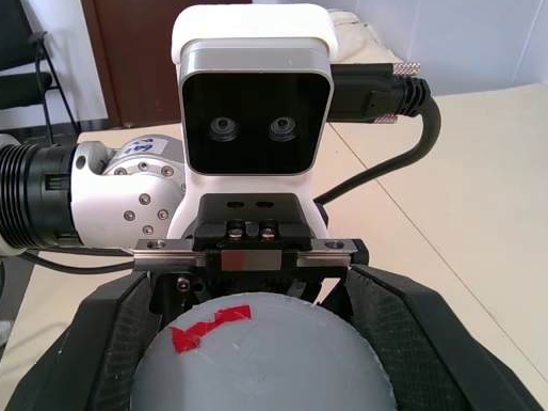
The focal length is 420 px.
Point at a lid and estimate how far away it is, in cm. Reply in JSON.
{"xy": [260, 399], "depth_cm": 7.0}
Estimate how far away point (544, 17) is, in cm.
71.6
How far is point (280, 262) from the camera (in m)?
0.123
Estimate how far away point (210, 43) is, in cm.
10.7
